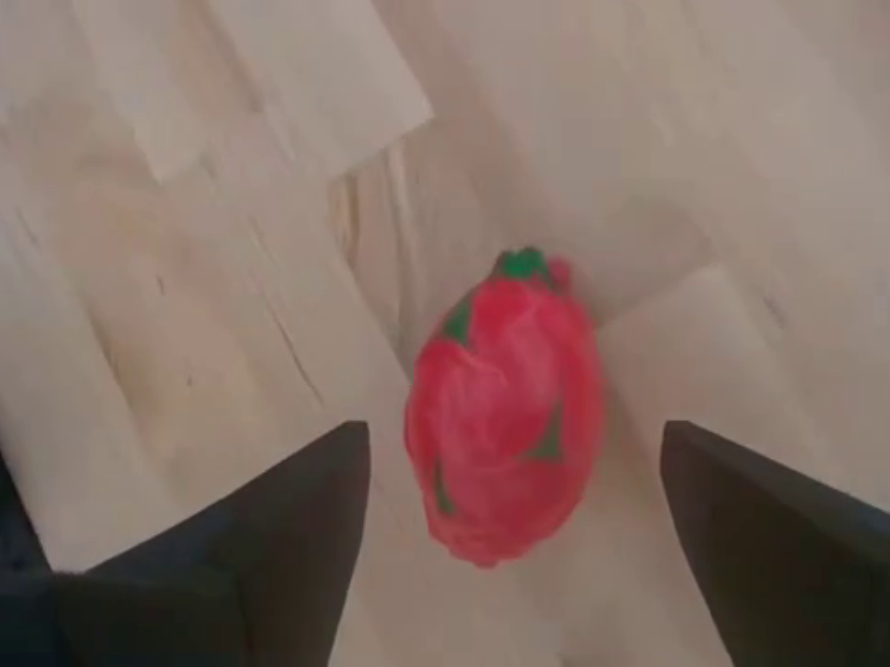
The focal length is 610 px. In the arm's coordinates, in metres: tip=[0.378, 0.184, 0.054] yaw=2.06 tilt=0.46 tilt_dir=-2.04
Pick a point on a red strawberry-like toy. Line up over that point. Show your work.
Red strawberry-like toy: pixel (507, 401)
Where the gripper would land: (536, 433)
Gap right in the image ≈ -0.006 m
Gap up in the image ≈ 0.006 m
Image right, in the arm's axes = (cos(yaw), sin(yaw)) = (cos(2.06), sin(2.06)) = (-0.470, 0.883)
Image up, in the arm's axes = (-sin(yaw), cos(yaw)) = (-0.883, -0.470)
Move = gap right × image right + gap up × image up = -0.006 × (-0.470, 0.883) + 0.006 × (-0.883, -0.470) = (-0.002, -0.008) m
Target = tip + move = (0.378, 0.184) + (-0.002, -0.008) = (0.376, 0.176) m
Length of the move = √((-0.002)² + (-0.008)²) = 0.008 m
Lined up to begin with (within 0.02 m)? 0.008 < 0.02, so yes
